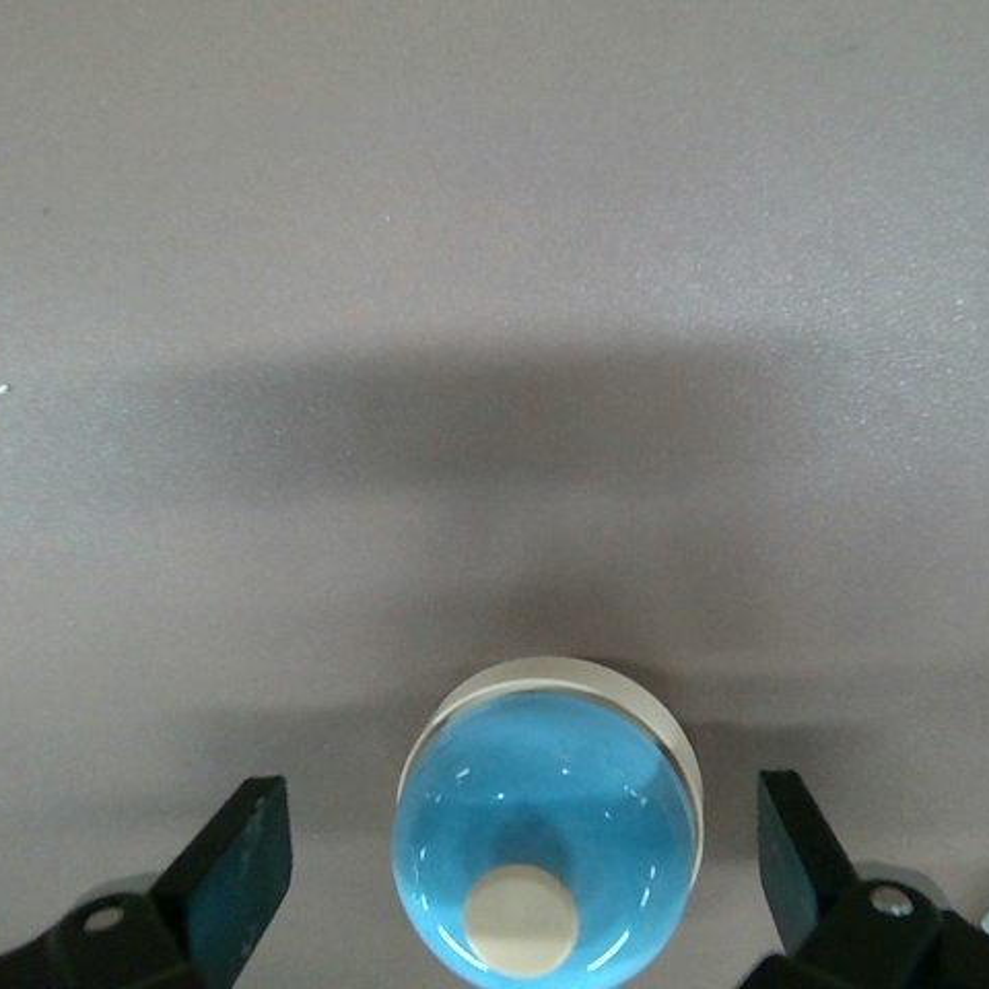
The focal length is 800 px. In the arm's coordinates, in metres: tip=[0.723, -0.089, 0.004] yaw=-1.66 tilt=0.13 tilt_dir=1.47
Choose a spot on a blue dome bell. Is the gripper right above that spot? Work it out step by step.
Blue dome bell: pixel (547, 845)
Going straight down, the gripper lands at: (522, 787)
Offset right in the image ~ 0.010 m
Offset up in the image ~ 0.006 m (measured parallel to the ground, though from here the point appears below the landing spot)
Image right, in the arm's axes = (cos(yaw), sin(yaw)) = (cos(-1.66), sin(-1.66)) = (-0.089, -0.996)
Image up, in the arm's axes = (-sin(yaw), cos(yaw)) = (0.996, -0.089)
Move = offset right * image right + offset up * image up = 0.010 * (-0.089, -0.996) + 0.006 * (0.996, -0.089) = (0.005, -0.010) m
Target = tip + move = (0.723, -0.089) + (0.005, -0.010) = (0.728, -0.099) m
Distance to move = sqrt(0.005**2 + (-0.010)**2) = 0.011 m
Lined up (within 0.02 m)? 0.011 < 0.02, so yes
